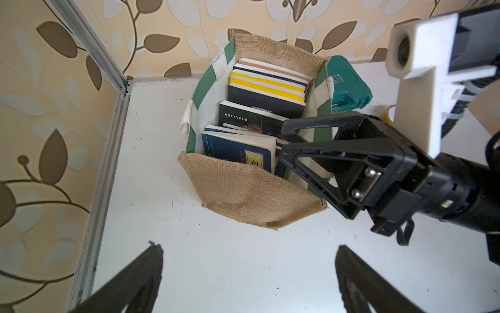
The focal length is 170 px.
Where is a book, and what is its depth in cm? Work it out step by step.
Location: (245, 96)
Opposite edges: (227, 91), (302, 112)
Apparent size = √((302 - 227)² + (112 - 91)²) = 78 px
True size ≈ 14.5 cm
Depth = focal length · true size / apparent size = 170 · 14.5 / 78 = 31.6 cm
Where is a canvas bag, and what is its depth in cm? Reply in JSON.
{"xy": [250, 196], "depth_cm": 26.4}
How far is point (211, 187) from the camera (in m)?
0.279
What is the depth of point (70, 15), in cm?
40.9
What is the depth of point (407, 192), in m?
0.130
